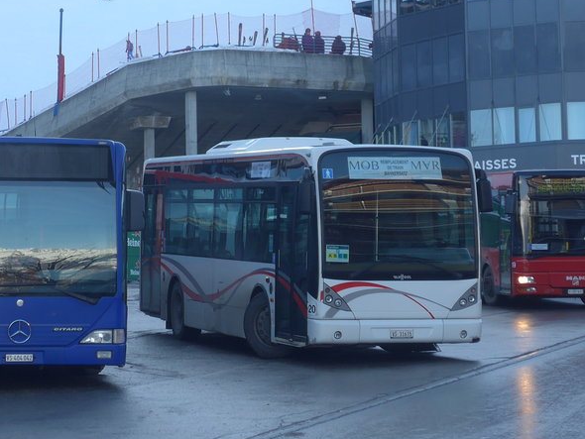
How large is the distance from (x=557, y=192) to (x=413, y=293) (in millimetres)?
12222

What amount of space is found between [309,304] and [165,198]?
18.0 feet

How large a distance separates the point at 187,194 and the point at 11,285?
275 inches

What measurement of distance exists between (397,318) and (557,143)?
36.0 metres

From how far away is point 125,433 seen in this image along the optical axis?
41.0 feet

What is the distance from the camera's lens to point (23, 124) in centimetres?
5615

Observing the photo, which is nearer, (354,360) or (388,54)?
(354,360)

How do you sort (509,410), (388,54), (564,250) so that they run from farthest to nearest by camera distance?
1. (388,54)
2. (564,250)
3. (509,410)

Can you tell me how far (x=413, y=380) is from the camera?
1648 centimetres

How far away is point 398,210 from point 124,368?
439cm

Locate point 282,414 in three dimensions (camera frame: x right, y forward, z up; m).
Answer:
(-0.11, 13.59, -2.01)

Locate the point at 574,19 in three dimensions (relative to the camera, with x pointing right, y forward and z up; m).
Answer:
(11.29, 52.62, 8.03)

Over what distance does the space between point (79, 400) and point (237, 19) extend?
53.5 metres

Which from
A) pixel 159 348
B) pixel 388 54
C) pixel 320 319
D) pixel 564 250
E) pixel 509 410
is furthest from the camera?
pixel 388 54

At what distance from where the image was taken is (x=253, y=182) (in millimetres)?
19408

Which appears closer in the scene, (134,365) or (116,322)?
(116,322)

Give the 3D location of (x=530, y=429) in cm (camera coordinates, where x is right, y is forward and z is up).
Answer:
(214, 1194, -188)

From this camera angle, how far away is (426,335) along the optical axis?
59.0 feet

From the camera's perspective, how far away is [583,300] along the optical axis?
32360 mm

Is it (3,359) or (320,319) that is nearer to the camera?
(3,359)

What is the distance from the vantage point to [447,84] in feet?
181

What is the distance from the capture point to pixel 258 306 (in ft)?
63.2

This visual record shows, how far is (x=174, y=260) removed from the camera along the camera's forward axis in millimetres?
22365
